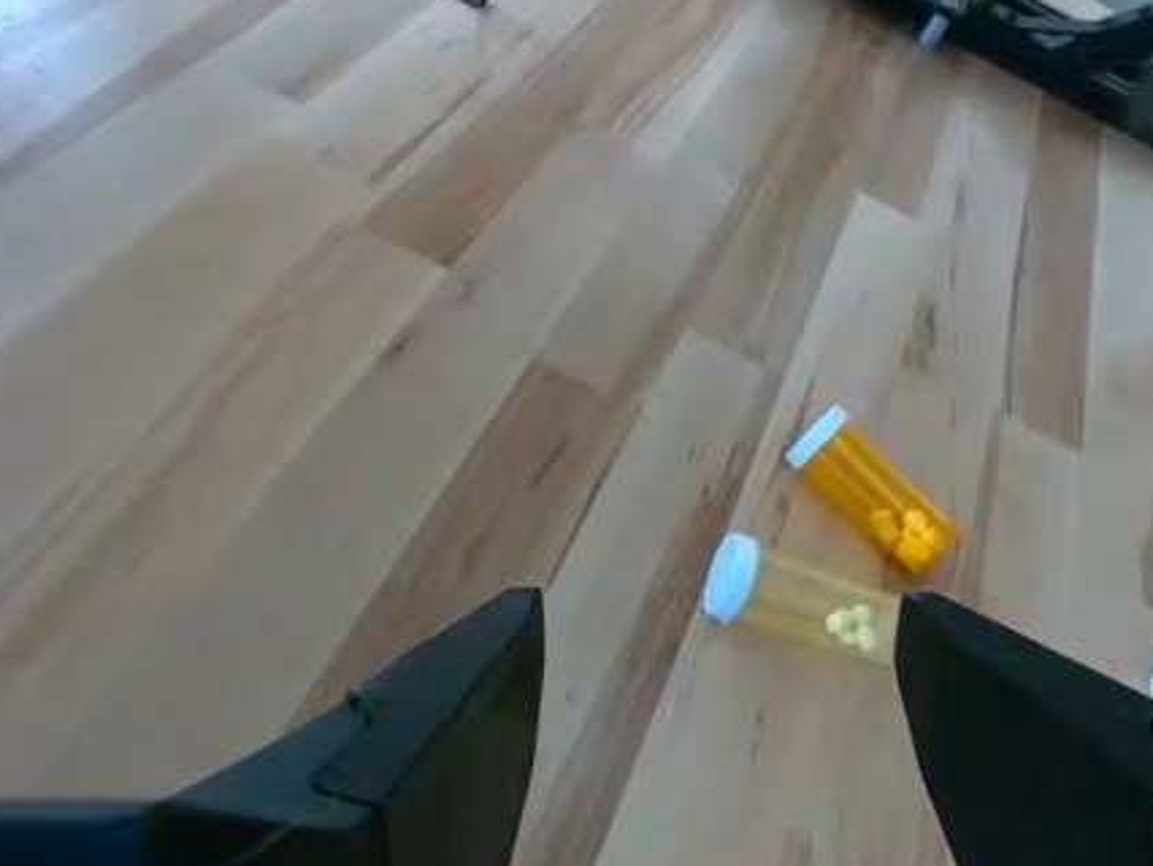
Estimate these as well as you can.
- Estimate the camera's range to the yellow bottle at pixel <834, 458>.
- 0.31 m.
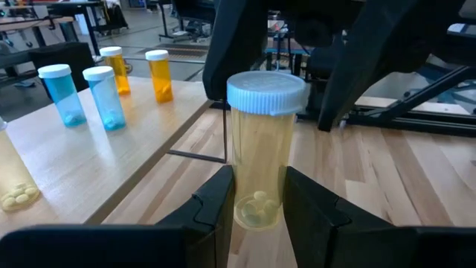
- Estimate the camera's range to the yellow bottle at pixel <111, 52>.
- 0.31 m.
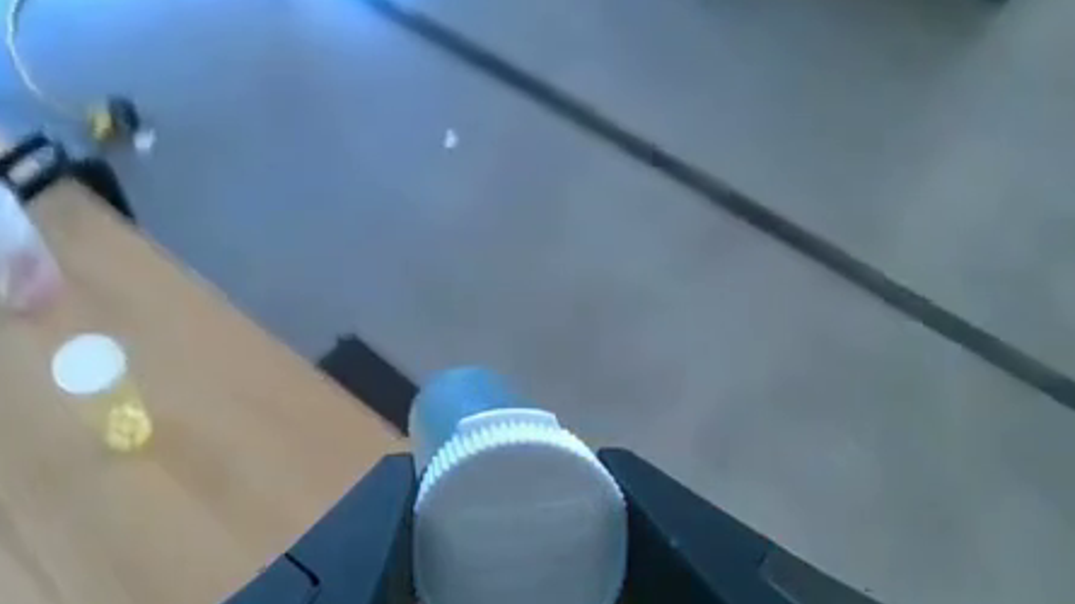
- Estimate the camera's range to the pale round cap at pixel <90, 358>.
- 0.30 m.
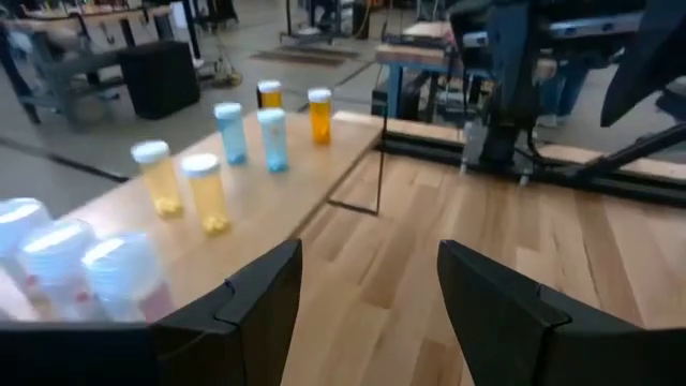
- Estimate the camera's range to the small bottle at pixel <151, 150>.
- 0.28 m.
